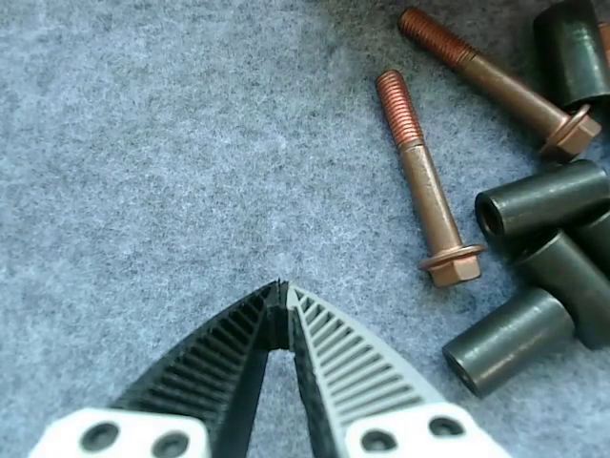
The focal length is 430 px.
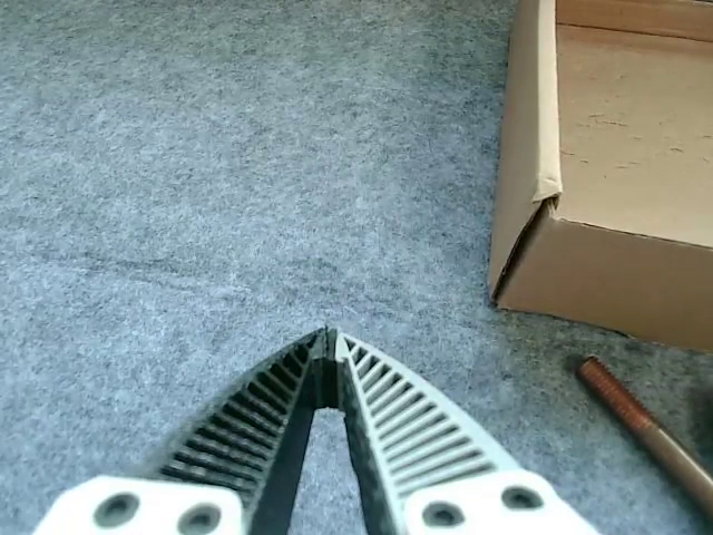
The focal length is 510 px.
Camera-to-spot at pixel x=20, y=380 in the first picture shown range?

0.131m.

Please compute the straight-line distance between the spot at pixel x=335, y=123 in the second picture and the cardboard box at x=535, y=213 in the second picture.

0.115m

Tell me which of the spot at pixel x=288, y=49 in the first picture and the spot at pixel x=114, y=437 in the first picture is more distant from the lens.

The spot at pixel x=288, y=49 in the first picture lies farther out.

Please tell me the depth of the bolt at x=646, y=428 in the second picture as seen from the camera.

That's 0.156m.

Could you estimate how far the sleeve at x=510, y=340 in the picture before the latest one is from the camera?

Around 0.116m.

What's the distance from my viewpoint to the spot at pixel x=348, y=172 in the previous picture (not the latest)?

Maybe 0.138m.

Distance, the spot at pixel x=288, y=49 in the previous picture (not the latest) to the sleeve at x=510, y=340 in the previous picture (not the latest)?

It comes to 0.111m.

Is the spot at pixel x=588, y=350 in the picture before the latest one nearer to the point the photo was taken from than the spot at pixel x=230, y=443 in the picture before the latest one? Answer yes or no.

no

